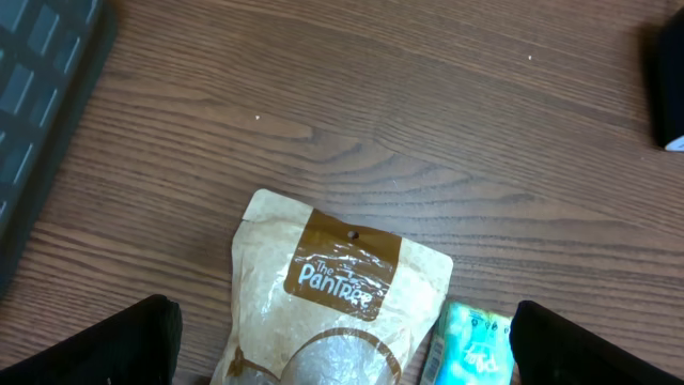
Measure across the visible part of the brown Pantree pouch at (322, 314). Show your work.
Real size ≈ 13.3 cm
Edges: (232, 285), (417, 346)
Size in pixels = √((417 − 232)² + (346 − 285)²) = 195 px
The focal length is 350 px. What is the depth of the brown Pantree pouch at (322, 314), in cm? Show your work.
Distance = focal length × real size ÷ size in pixels = 350 × 13.3 ÷ 195 = 23.9 cm
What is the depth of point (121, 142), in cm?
25.6
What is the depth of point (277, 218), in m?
0.242
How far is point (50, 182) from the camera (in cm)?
24.5
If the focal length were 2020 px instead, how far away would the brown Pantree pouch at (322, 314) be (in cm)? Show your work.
Distance = focal length × real size ÷ size in pixels = 2020 × 13.3 ÷ 195 = 137.8 cm
